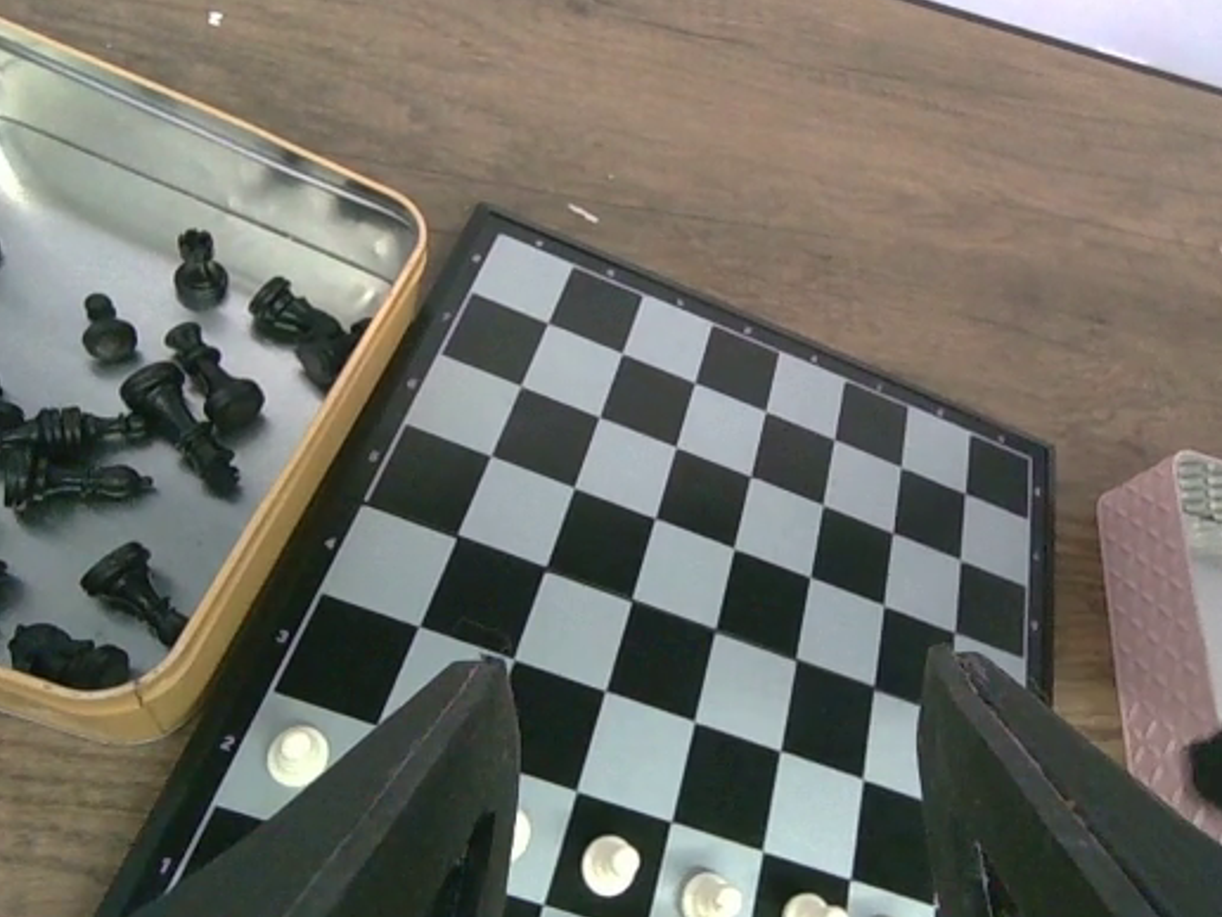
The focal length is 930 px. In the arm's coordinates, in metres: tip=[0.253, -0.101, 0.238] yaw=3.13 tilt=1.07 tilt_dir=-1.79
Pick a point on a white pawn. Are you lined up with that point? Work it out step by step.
White pawn: pixel (607, 863)
Going straight down, the gripper lands at: (465, 890)
Gap right in the picture ≈ 0.039 m
Gap up in the picture ≈ 0.007 m
Picture right, in the arm's axes = (cos(yaw), sin(yaw)) = (cos(3.13), sin(3.13)) = (-1.000, 0.012)
Picture up, in the arm's axes = (-sin(yaw), cos(yaw)) = (-0.012, -1.000)
Move = gap right · picture right + gap up · picture up = 0.039 · (-1.000, 0.012) + 0.007 · (-0.012, -1.000) = (-0.039, -0.007) m
Goal = tip + move = (0.253, -0.101) + (-0.039, -0.007) = (0.214, -0.108) m
Distance to move = √((-0.039)² + (-0.007)²) = 0.040 m
Lined up (within 0.02 m)? 0.040 ≥ 0.02, so no
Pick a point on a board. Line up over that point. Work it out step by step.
Board: pixel (714, 536)
Going straight down, the gripper lands at: (465, 890)
Gap right in the picture ≈ 0.075 m
Gap up in the picture ≈ 0.117 m
Picture right, in the arm's axes = (cos(yaw), sin(yaw)) = (cos(3.13), sin(3.13)) = (-1.000, 0.012)
Picture up, in the arm's axes = (-sin(yaw), cos(yaw)) = (-0.012, -1.000)
Move = gap right · picture right + gap up · picture up = 0.075 · (-1.000, 0.012) + 0.117 · (-0.012, -1.000) = (-0.076, -0.116) m
Goal = tip + move = (0.253, -0.101) + (-0.076, -0.116) = (0.177, -0.217) m
Distance to move = √((-0.076)² + (-0.116)²) = 0.139 m
Lined up before moving (within 0.02 m)? 0.139 ≥ 0.02, so no
